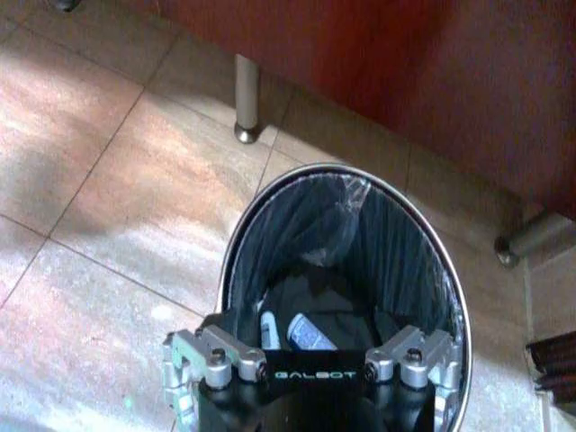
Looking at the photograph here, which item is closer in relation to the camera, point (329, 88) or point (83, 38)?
point (329, 88)

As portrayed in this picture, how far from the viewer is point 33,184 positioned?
1.734 feet

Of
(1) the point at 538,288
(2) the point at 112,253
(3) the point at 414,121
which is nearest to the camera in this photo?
(3) the point at 414,121

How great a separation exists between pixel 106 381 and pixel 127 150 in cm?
32.4

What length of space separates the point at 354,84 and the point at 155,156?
0.404m

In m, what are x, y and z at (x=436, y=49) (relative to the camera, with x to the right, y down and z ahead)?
(0.177, -0.154, 0.351)

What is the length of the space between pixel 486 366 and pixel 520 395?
0.067 metres

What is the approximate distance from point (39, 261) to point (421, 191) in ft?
2.448

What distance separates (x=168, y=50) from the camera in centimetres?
69.5

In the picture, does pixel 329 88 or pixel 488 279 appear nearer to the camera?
pixel 329 88

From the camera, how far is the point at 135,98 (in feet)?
2.074

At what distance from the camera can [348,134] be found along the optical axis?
2.267 ft

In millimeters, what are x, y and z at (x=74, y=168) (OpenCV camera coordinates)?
(-409, -74, 552)

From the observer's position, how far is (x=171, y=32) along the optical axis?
71.7cm

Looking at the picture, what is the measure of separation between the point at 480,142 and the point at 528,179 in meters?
0.092

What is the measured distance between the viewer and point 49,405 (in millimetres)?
420

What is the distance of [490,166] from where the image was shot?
17.07 inches

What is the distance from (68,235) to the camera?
1.665 ft

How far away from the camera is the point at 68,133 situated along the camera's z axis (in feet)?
1.890

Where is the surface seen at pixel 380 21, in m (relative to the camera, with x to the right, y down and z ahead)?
(0.108, -0.180, 0.350)

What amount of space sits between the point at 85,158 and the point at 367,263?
21.41 inches

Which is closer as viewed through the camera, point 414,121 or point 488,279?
point 414,121

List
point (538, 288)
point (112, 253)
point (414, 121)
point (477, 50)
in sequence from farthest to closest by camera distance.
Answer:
point (538, 288)
point (112, 253)
point (414, 121)
point (477, 50)
